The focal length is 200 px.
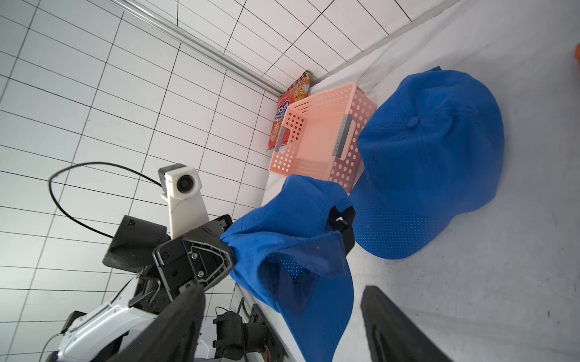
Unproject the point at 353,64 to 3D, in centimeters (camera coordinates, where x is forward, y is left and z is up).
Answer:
(54.8, -19.4, 29.5)

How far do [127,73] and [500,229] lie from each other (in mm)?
934

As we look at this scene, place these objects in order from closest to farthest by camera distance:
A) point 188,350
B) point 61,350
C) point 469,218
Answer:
point 188,350
point 469,218
point 61,350

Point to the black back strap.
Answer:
(342, 219)

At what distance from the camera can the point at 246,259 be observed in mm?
180

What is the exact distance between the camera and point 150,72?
2.218 ft

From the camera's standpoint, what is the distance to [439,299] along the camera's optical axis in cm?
26.7

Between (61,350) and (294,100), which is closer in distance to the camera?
(61,350)

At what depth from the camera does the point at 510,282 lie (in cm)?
22.0

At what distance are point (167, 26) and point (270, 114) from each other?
1.466 feet

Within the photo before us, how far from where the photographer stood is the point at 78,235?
60.5 cm

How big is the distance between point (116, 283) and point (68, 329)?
0.299 metres

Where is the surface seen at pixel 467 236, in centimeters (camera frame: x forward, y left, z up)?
(25.9, -23.8, -6.7)

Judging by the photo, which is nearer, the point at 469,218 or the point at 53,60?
the point at 469,218

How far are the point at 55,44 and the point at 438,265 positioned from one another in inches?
40.10

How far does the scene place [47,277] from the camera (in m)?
0.577

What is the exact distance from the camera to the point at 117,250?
0.921 ft

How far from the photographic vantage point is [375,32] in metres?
0.493
